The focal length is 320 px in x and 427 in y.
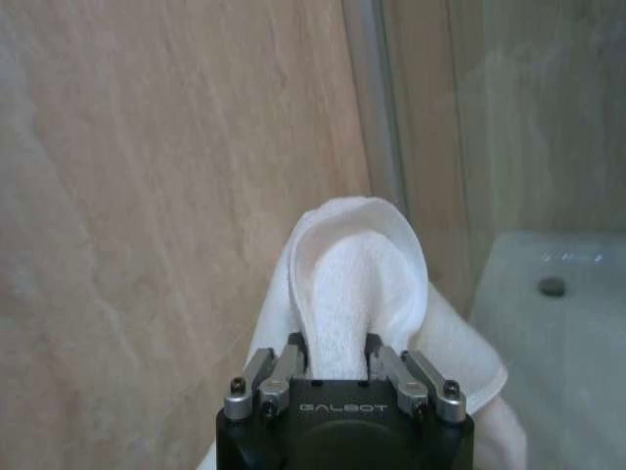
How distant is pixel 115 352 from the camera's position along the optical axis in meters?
0.188

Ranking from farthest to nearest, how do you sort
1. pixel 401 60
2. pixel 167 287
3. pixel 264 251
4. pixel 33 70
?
1. pixel 401 60
2. pixel 264 251
3. pixel 167 287
4. pixel 33 70

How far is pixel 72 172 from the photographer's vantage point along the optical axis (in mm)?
171

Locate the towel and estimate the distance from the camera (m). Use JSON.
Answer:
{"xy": [356, 303], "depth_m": 0.186}

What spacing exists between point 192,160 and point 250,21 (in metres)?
0.095

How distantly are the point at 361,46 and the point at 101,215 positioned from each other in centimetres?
26.6

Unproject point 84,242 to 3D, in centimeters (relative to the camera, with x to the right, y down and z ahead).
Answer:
(-12.7, 0.2, 17.5)

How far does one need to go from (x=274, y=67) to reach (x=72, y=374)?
0.671ft

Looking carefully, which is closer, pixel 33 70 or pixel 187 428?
pixel 33 70

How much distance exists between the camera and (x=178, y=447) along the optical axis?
0.216m

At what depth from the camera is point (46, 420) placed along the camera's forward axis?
0.168m

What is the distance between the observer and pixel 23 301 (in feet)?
0.524

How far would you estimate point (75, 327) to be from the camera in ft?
0.573

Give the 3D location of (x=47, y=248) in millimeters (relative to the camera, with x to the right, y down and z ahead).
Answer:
(-138, 4, 165)

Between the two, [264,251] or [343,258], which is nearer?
[343,258]

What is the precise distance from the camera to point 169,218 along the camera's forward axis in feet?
0.675

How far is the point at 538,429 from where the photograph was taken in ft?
1.437

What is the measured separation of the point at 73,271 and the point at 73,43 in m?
0.091
